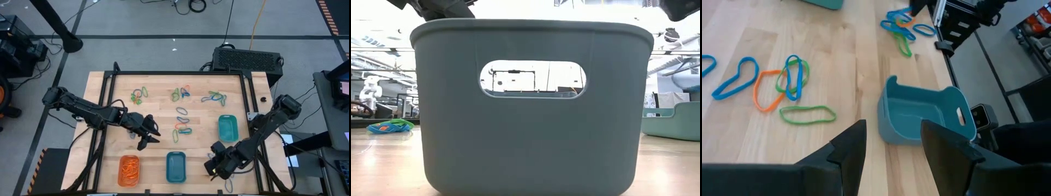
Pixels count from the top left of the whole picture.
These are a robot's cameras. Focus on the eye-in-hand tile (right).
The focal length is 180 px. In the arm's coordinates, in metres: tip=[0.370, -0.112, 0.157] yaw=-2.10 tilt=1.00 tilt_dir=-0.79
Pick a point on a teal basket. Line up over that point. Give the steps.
Teal basket: at (925, 114)
Spot straight below the gripper: (841, 178)
Offset right in the picture ≈ 0.145 m
Offset up in the picture ≈ 0.122 m
Picture right, in the arm's axes = (cos(yaw), sin(yaw)) = (cos(-2.10), sin(-2.10)) = (-0.505, -0.863)
Picture up, in the arm's axes = (-sin(yaw), cos(yaw)) = (0.863, -0.505)
Move = offset right · picture right + offset up · picture up = 0.145 · (-0.505, -0.863) + 0.122 · (0.863, -0.505) = (0.032, -0.187) m
New position = tip + move = (0.370, -0.112) + (0.032, -0.187) = (0.402, -0.299) m
Length of the move = √(0.032² + (-0.187)²) = 0.190 m
Already lined up (within 0.02 m)? 0.190 ≥ 0.02, so no
